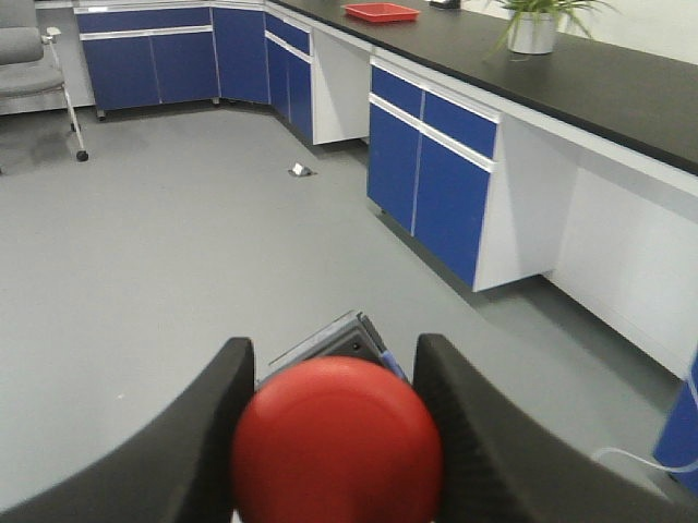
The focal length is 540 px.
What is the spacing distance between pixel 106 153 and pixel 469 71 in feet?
7.231

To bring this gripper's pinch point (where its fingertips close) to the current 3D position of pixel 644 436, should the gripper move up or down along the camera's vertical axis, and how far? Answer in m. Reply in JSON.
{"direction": "down", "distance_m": 0.479}

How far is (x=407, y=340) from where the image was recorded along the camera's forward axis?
1696 mm

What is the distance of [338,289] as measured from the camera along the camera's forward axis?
6.325ft

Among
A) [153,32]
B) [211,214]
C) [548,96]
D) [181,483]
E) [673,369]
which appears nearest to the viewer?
[181,483]

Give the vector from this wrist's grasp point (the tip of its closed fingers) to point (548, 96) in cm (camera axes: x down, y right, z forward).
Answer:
(-38.4, 52.8, 123.4)

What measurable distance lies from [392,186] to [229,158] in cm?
115.6

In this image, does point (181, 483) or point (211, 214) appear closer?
point (181, 483)

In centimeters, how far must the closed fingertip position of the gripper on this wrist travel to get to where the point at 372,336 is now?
8.7

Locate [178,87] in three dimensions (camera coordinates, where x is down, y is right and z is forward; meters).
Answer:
(-0.983, -1.033, 3.540)

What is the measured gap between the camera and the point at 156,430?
0.080 m

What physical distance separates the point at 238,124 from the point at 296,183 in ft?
3.155

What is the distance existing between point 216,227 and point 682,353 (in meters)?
1.719

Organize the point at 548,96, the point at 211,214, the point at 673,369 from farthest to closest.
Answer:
the point at 211,214, the point at 673,369, the point at 548,96

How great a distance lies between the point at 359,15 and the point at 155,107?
189.6 cm

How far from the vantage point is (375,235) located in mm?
2250

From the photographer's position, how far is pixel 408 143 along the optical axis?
6.447ft

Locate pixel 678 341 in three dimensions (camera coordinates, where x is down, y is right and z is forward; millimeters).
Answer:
(284, 934, 1482)

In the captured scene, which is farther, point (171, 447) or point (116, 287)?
point (116, 287)

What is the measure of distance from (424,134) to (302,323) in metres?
0.764

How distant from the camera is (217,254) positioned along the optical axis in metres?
2.080

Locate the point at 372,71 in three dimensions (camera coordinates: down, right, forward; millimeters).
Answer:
(-645, 139, 2090)

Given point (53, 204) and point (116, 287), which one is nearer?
point (116, 287)

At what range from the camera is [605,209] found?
5.353 ft

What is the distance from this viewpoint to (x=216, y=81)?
11.863 ft

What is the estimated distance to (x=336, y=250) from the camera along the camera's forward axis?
7.076ft

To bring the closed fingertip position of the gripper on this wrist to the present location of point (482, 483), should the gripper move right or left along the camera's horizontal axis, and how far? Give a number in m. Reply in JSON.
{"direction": "right", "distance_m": 0.020}
